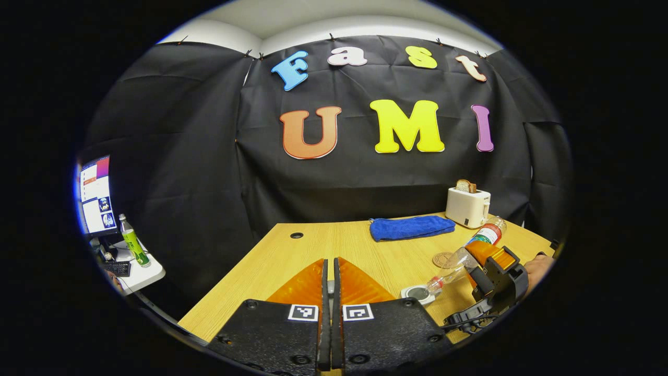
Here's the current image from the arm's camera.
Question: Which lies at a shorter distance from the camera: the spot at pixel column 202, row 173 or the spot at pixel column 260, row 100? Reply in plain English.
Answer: The spot at pixel column 202, row 173 is the nearer one.

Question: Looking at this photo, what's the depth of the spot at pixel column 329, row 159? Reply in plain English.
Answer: It's roughly 756 mm from the lens.

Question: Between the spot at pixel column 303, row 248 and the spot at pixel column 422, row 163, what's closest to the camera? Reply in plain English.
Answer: I'd say the spot at pixel column 303, row 248.

